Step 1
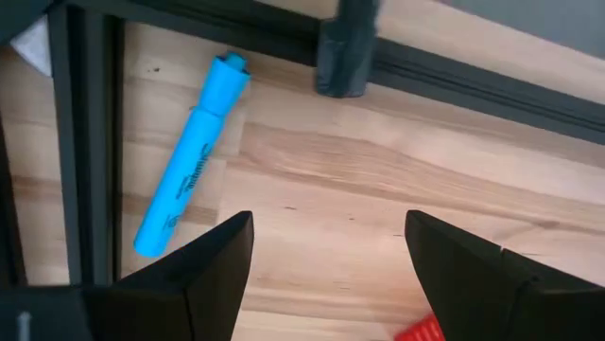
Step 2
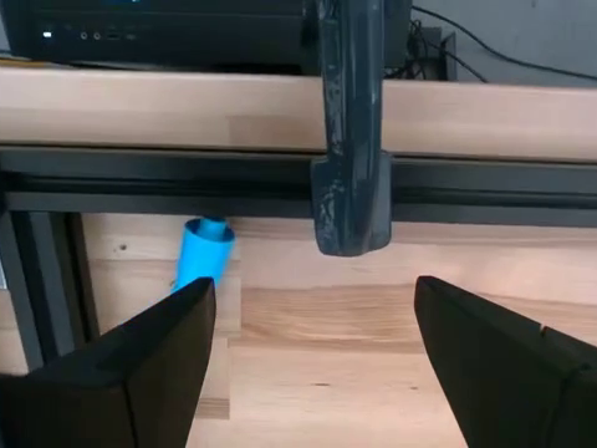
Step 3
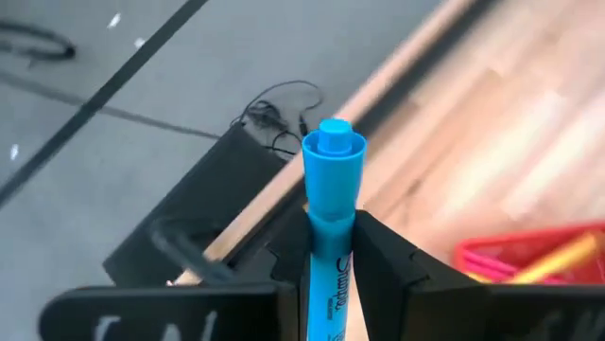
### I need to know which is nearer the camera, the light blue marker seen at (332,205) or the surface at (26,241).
light blue marker seen at (332,205)

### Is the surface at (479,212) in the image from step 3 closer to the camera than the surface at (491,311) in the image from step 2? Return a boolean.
False

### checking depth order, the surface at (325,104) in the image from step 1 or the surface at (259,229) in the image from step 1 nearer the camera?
surface at (325,104) in the image from step 1

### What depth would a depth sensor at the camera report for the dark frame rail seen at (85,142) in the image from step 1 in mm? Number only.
145

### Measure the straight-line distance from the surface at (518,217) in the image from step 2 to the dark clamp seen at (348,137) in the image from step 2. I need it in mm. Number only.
67

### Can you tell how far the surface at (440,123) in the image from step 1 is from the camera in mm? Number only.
176

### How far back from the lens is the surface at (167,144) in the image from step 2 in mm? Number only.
139

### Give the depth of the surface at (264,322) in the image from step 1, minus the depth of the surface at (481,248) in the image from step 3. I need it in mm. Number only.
-41

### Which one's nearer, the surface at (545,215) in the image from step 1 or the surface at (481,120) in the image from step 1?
surface at (481,120) in the image from step 1

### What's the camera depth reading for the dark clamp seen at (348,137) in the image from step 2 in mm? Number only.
107

